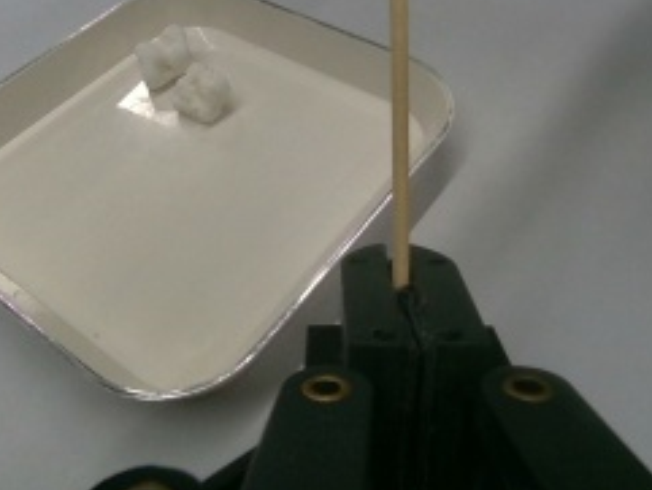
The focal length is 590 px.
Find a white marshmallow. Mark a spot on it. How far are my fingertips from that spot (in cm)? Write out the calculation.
Where the fingertips would meet: at (383, 299), depth ≈ 11.4 cm
White marshmallow: at (163, 52), depth ≈ 22.7 cm
Ahead = object depth - fingertip depth = 22.7 - 11.4 = 11.3 cm
Right of the fingertips ≈ -7.5 cm
Down from the fingertips ≈ -8.8 cm
Straight-line distance = √(ahead² + right² + down²) = √(11.3² + (-7.5)² + (-8.8)²) = 16.2 cm
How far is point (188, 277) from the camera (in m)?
0.184
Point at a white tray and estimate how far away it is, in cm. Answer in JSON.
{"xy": [152, 228], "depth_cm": 19.6}
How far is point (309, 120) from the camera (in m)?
0.220
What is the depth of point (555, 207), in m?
0.194
